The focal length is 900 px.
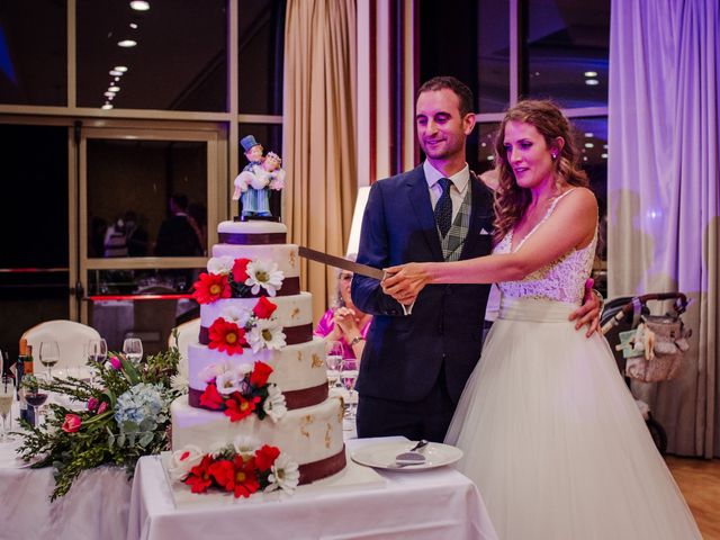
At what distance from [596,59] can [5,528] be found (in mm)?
4992

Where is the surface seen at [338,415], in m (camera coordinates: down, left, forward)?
(0.34, 0.05, 2.12)

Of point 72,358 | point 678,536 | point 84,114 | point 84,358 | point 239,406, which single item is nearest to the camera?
point 239,406

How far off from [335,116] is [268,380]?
15.8ft

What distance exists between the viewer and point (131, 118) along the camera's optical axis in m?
6.52

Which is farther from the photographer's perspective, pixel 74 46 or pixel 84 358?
pixel 74 46

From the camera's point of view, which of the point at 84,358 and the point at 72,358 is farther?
the point at 72,358

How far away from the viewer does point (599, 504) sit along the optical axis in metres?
2.32

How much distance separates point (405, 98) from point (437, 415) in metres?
3.83

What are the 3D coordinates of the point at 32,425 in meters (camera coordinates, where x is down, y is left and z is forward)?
(0.43, 0.91, 2.49)

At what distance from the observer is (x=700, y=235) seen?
5.25 metres

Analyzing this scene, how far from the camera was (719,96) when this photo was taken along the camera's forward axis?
5188 mm

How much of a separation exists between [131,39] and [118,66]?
0.73 feet

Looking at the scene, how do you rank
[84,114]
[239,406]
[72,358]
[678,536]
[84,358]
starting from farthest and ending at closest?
1. [84,114]
2. [72,358]
3. [84,358]
4. [678,536]
5. [239,406]

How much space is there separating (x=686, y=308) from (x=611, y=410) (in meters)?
3.10

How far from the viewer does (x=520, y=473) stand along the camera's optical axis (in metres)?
2.36

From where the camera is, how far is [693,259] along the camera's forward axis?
207 inches

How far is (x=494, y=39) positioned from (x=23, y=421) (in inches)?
187

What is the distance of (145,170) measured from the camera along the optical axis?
6.70 meters

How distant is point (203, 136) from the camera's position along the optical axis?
6.73m

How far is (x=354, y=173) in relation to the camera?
6.72 m

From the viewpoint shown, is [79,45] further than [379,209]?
Yes

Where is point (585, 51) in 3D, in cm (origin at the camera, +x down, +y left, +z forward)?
(-150, -155, 616)
